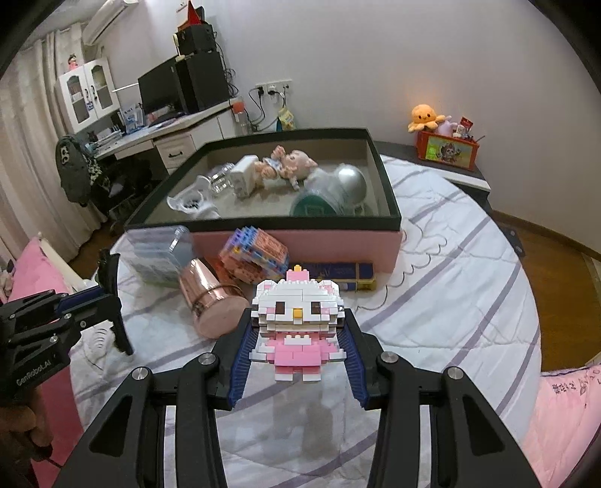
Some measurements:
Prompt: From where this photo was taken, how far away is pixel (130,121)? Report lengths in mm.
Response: Pixel (130,121) sits about 1527 millimeters away.

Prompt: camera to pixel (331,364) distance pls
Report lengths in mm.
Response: Roughly 148 millimeters.

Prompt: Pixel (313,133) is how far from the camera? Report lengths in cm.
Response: Depth: 33.0 centimeters.

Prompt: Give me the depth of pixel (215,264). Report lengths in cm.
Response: It's about 18.8 centimeters away.

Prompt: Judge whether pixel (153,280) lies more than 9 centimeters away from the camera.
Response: yes

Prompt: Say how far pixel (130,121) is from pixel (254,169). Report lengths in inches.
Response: Straight line: 91.4 inches.

